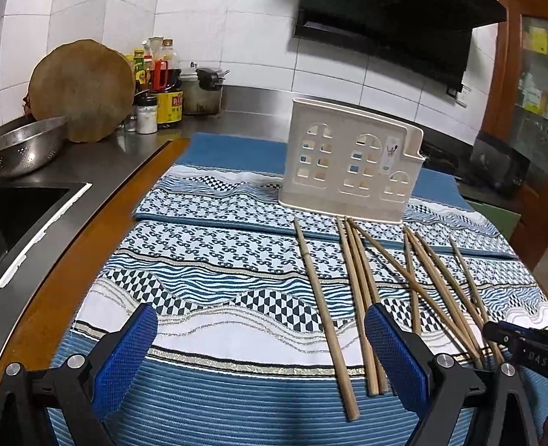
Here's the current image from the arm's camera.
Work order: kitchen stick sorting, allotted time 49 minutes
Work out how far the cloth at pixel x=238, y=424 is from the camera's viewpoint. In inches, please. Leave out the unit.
5.0
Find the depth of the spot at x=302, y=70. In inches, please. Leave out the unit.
39.8
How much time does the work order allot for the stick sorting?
The work order allots 49 minutes.
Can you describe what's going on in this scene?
A black gripper with two padded fingers faces a kitchen table covered with a patterned blue and white cloth. Several thin wooden sticks lie on the cloth in front of an off-white plastic container with cut-out openings. Behind it are a metal counter with cooking items and a white tiled wall.
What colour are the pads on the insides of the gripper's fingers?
The pads on the gripper's fingers are blue.
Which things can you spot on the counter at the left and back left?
A metal colander, a round wooden board, bottles, jars and a pot.
